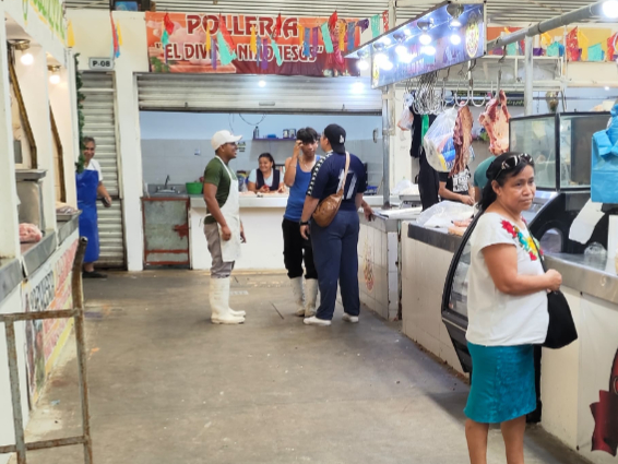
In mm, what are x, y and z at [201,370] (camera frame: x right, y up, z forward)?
(-777, -1023, 7044)

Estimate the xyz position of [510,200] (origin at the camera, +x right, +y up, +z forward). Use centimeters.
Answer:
(86, 13, 399)

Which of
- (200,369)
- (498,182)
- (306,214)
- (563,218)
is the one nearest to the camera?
(498,182)

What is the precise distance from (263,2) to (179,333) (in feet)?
22.7

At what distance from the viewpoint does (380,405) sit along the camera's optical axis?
5.96 meters

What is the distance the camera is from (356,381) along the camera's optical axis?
6.60m

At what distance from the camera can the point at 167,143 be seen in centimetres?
1507

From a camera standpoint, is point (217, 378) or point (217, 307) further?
point (217, 307)

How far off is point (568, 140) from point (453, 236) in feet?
3.58

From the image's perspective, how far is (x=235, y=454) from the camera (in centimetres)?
506

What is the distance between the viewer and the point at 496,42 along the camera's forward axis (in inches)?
314

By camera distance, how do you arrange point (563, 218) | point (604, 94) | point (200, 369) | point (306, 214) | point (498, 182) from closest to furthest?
point (498, 182), point (563, 218), point (200, 369), point (306, 214), point (604, 94)

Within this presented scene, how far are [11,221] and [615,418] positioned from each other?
3.37m

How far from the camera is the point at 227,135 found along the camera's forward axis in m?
8.83

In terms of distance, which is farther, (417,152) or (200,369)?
(417,152)

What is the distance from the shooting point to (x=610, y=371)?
447 cm

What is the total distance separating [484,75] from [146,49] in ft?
18.2

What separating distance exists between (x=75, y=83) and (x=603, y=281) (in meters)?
9.40

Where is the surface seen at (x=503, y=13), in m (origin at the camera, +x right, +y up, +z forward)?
(2.93, 3.25, 14.29)

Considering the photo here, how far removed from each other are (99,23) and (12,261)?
26.9 ft

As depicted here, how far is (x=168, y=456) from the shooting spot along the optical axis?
5.07 meters

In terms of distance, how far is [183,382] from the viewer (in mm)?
6695

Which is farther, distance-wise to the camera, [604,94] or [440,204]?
[604,94]
